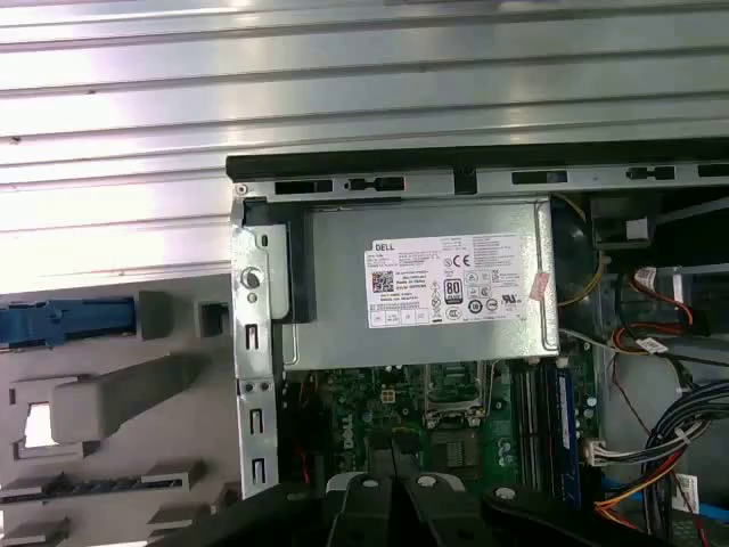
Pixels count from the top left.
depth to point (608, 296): 37 cm
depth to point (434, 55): 39 cm
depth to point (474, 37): 39 cm
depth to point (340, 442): 36 cm
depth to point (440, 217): 22 cm
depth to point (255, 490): 20 cm
